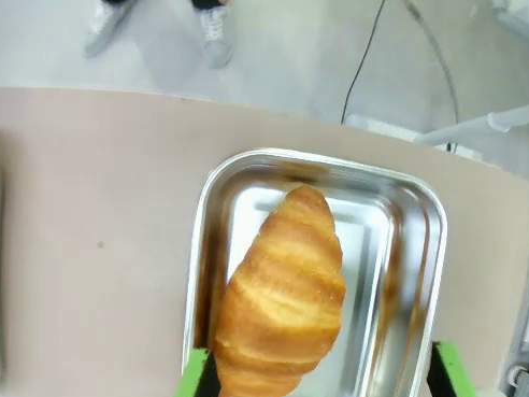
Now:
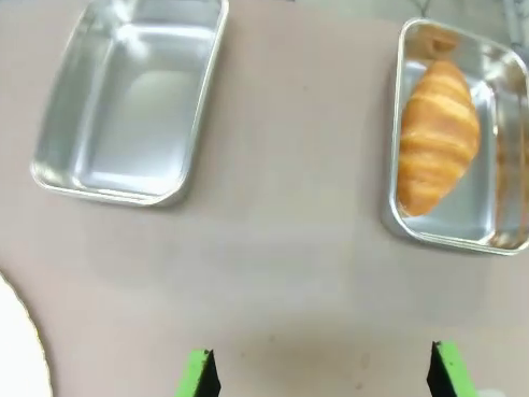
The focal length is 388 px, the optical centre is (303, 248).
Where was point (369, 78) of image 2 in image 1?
[189, 217]
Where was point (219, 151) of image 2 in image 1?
[20, 327]
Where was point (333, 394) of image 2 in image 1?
out of view
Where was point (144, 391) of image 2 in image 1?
out of view
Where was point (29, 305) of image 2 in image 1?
out of view
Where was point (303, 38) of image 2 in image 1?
[99, 155]
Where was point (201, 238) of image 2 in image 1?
out of view
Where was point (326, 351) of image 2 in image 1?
out of view
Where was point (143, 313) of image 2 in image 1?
out of view
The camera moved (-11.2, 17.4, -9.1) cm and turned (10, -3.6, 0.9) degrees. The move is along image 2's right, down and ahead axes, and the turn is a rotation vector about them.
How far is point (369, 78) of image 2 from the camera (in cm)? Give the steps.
In image 1: (189, 217)
Lens distortion: too large to triangulate
Depth by eye ≈ 32.0 cm
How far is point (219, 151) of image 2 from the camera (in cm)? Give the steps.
In image 1: (20, 327)
Lens distortion: too large to triangulate
Depth by eye ≈ 30.4 cm
